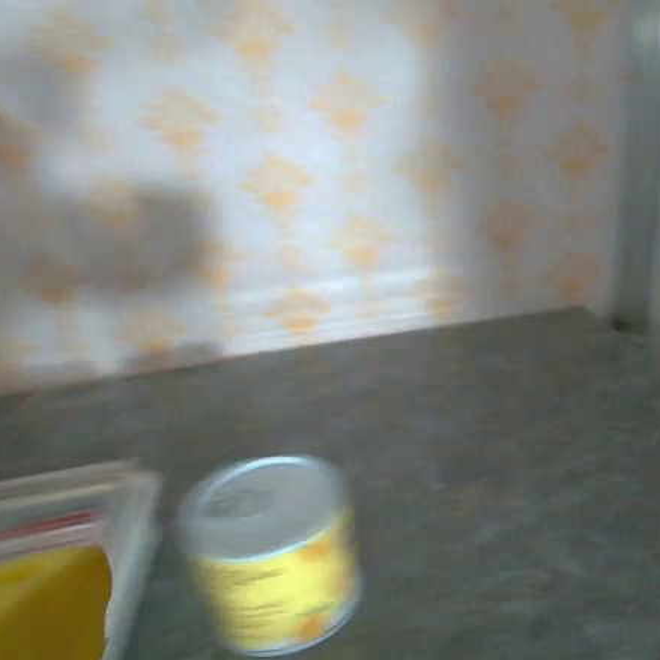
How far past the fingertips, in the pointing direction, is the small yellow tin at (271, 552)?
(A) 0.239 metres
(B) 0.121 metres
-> B
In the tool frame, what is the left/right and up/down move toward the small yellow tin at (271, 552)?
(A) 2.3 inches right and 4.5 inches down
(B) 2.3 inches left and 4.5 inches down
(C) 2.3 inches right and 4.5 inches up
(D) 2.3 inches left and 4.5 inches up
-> B
